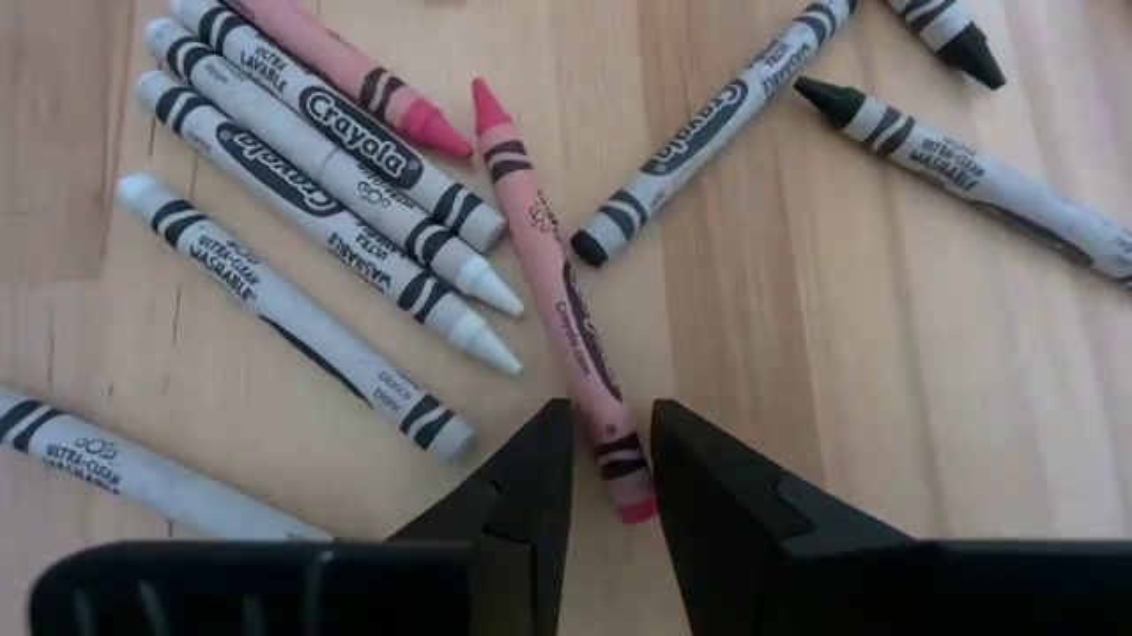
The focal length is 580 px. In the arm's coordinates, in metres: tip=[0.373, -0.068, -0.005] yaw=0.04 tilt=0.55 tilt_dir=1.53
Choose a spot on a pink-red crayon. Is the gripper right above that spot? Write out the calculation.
Pink-red crayon: at (565, 302)
Where the gripper would land: (619, 417)
Offset right in the image: about -0.010 m
Offset up in the image: about 0.021 m
Image right, in the arm's axes = (cos(yaw), sin(yaw)) = (cos(0.04), sin(0.04)) = (0.999, 0.040)
Image up, in the arm's axes = (-sin(yaw), cos(yaw)) = (-0.040, 0.999)
Move = offset right * image right + offset up * image up = -0.010 * (0.999, 0.040) + 0.021 * (-0.040, 0.999) = (-0.011, 0.021) m
Target = tip + move = (0.373, -0.068) + (-0.011, 0.021) = (0.362, -0.047) m
Length of the move = sqrt((-0.011)^2 + 0.021^2) = 0.024 m
Lined up (within 0.02 m)? 0.024 >= 0.02, so no
